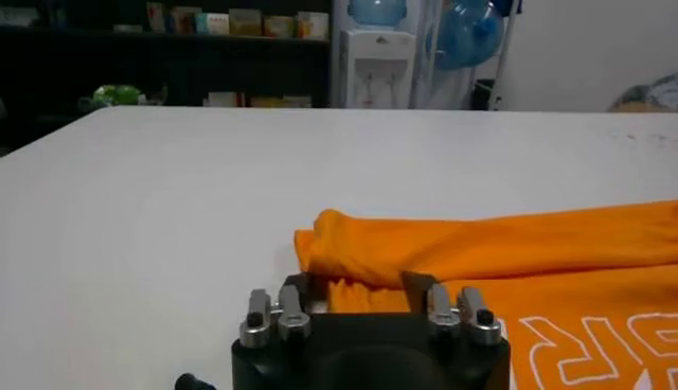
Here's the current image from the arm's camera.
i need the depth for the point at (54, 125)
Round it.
About 161 centimetres from the camera.
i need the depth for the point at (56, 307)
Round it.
About 20 centimetres from the camera.
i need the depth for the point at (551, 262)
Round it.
About 24 centimetres from the camera.
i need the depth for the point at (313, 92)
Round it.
About 184 centimetres from the camera.
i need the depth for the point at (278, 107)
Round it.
About 176 centimetres from the camera.
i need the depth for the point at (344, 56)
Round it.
About 153 centimetres from the camera.
